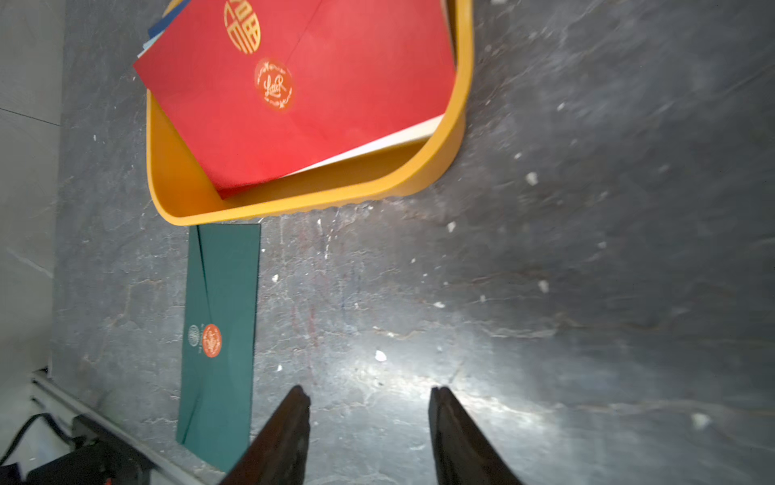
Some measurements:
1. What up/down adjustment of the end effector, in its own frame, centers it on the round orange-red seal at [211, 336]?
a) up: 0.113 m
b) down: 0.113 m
b) down: 0.113 m
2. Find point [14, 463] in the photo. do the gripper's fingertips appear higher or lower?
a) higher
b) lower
a) higher
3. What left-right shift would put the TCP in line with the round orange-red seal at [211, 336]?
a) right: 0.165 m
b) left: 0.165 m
b) left: 0.165 m
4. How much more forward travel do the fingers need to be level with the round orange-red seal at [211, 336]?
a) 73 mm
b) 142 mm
b) 142 mm
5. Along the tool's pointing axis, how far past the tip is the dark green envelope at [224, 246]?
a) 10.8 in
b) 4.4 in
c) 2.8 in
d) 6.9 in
d) 6.9 in
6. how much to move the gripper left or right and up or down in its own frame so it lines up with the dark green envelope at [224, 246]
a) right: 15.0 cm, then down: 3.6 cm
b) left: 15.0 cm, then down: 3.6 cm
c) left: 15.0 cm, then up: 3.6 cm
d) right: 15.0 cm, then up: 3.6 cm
b) left: 15.0 cm, then down: 3.6 cm
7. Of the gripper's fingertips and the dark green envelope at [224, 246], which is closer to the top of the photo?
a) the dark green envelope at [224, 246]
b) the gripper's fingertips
a) the dark green envelope at [224, 246]
